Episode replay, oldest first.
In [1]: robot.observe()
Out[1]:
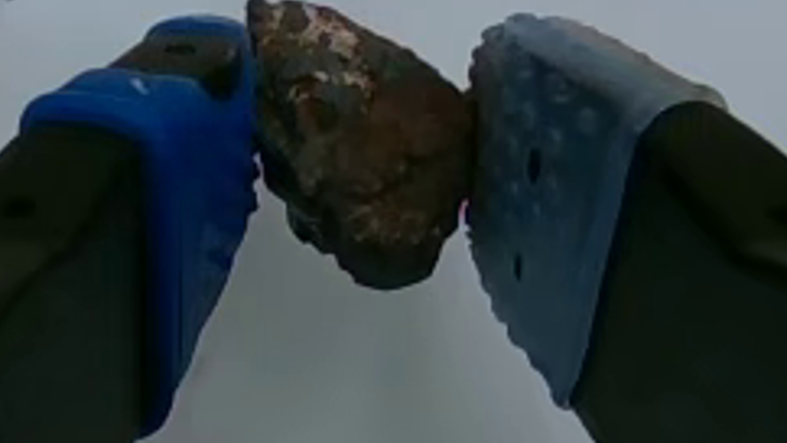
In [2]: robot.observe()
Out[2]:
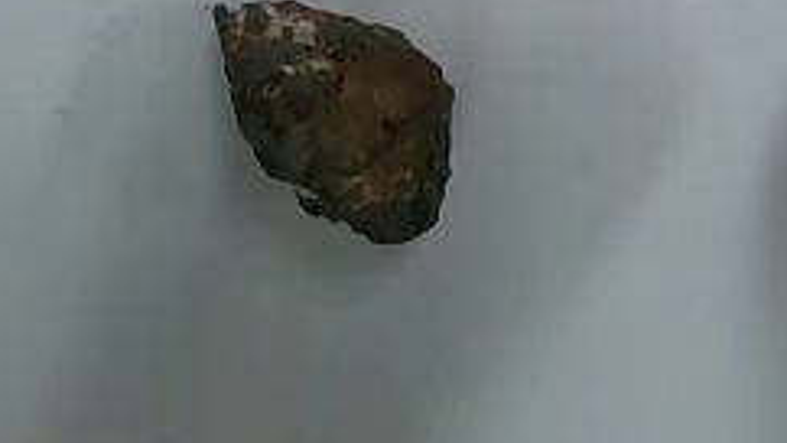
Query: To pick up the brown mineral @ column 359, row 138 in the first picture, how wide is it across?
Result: 0.023 metres
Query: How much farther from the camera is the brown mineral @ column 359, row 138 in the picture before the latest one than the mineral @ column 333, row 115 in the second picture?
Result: 0.021 metres
